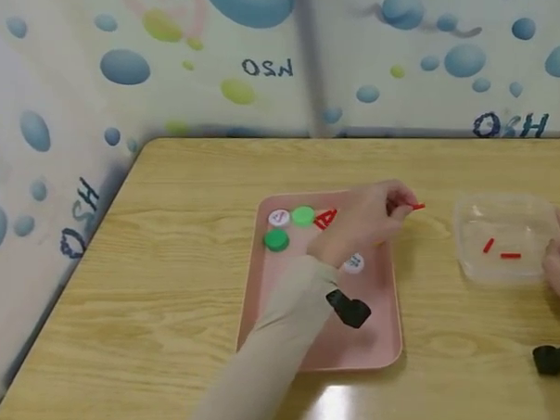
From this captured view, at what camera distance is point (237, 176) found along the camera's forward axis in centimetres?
74.7

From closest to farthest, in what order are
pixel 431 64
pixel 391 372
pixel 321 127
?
1. pixel 391 372
2. pixel 431 64
3. pixel 321 127

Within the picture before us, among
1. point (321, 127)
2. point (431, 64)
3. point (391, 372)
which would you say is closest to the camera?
point (391, 372)

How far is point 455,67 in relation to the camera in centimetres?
61.4

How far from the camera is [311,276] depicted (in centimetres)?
45.2

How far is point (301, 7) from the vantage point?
0.57 m

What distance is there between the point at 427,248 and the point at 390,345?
156 mm

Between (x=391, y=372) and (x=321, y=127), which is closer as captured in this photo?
(x=391, y=372)

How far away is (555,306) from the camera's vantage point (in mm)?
504

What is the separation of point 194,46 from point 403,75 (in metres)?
0.32

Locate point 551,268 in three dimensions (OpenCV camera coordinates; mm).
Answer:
(308, 77, 464)

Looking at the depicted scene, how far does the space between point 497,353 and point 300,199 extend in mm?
343

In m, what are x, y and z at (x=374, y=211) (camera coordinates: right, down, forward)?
(0.105, 0.002, 0.483)

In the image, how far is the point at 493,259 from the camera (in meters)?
0.56

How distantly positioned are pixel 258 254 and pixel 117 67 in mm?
382

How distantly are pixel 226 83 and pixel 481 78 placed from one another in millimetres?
399

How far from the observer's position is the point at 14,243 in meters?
0.58

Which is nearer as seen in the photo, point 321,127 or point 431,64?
point 431,64

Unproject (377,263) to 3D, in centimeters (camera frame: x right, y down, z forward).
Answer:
(13.3, 8.1, 59.4)

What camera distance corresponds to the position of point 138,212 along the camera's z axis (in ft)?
2.38

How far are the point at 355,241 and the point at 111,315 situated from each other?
345 mm

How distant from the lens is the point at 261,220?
64.3 cm
